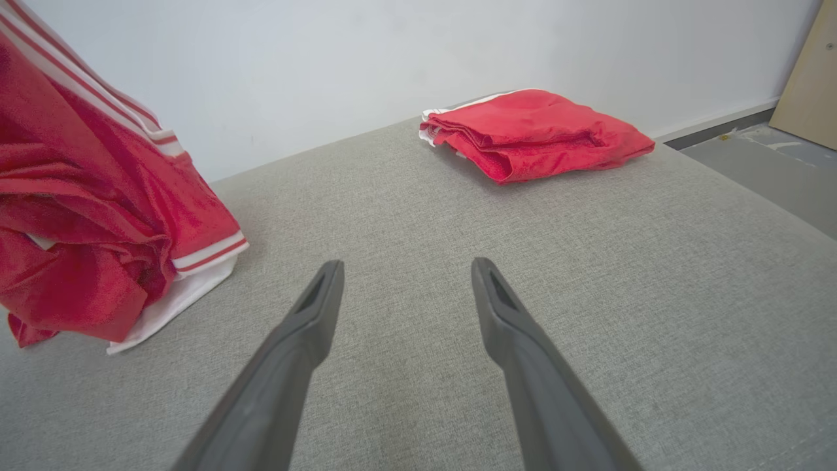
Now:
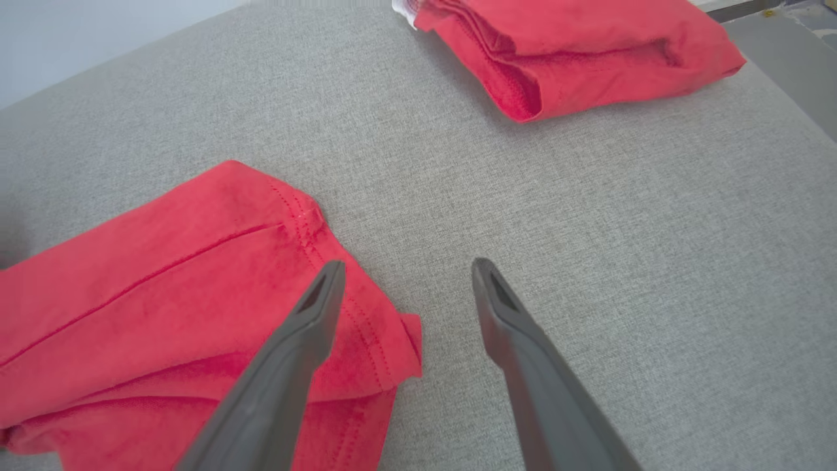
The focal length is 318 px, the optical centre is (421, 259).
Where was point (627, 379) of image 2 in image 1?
[599, 329]
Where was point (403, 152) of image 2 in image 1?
[428, 208]
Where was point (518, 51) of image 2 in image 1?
[494, 142]
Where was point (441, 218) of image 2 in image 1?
[454, 241]
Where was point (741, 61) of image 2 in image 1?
[651, 142]
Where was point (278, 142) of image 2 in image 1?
[344, 209]
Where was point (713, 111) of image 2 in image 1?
[639, 173]
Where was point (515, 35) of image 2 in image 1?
[491, 134]
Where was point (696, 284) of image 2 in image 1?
[641, 267]
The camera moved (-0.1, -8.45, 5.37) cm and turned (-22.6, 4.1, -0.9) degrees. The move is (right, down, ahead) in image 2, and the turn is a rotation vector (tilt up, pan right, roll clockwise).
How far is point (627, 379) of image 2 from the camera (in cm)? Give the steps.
Match in image 1: (599, 329)
Lens distortion: small
With the camera's turn undone = (599, 329) rotated by (22.6, -4.1, 0.9) degrees = (569, 204)
Shift in y = 204 - 379 = -175 px
Pixels from centre = 204 - 259 = -55 px
Depth = (focal length * move down - pixels from centre * move ahead) / shift = (318 * (-8.45) - (-55) * 5.37) / (-175) = (-2687.1 - (-295.35)) / (-175) = -2391.75 / (-175) = 13.7 cm
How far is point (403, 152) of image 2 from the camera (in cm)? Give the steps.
Match in image 1: (428, 208)
Lens distortion: small
With the camera's turn undone = (428, 208) rotated by (22.6, -4.1, 0.9) degrees = (406, 62)
Shift in y = 62 - 152 = -90 px
Pixels from centre = 62 - 259 = -197 px
Depth = (focal length * move down - pixels from centre * move ahead) / shift = (318 * (-8.45) - (-197) * 5.37) / (-90) = (-2687.1 - (-1057.89)) / (-90) = -1629.21 / (-90) = 18.1 cm
